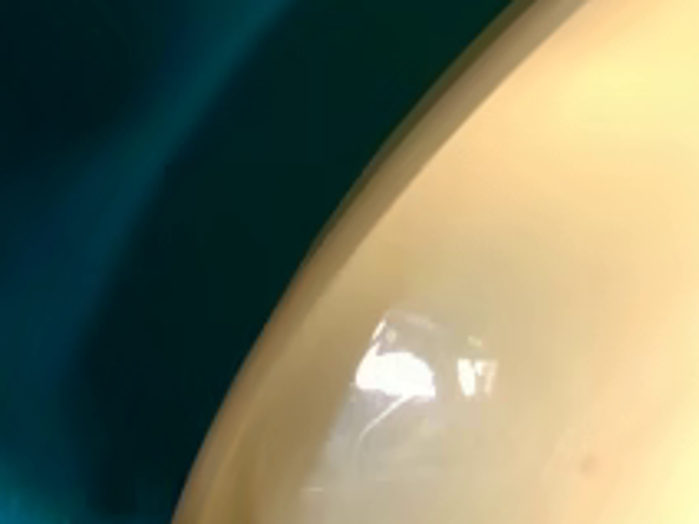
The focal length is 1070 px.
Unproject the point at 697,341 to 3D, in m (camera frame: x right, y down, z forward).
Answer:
(0.030, 0.007, 0.100)

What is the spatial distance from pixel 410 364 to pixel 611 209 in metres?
0.02

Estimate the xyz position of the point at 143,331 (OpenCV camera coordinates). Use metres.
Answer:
(-0.018, 0.006, 0.089)

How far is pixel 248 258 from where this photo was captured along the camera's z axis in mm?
88

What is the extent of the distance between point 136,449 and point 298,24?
41 millimetres

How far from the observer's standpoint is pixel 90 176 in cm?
8.2

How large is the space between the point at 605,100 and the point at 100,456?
5.2cm

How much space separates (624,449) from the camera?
0.10 meters

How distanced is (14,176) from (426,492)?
48mm

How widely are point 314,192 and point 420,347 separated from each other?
0.66 inches

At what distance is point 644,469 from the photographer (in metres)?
0.11

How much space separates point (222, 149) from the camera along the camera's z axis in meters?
0.08

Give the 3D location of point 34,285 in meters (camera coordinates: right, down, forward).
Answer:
(-0.026, 0.002, 0.085)

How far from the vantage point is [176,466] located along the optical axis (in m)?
0.10

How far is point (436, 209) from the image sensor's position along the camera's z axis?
8.7cm

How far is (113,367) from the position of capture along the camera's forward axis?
0.09m

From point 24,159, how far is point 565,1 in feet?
0.14

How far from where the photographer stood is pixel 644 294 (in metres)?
0.10
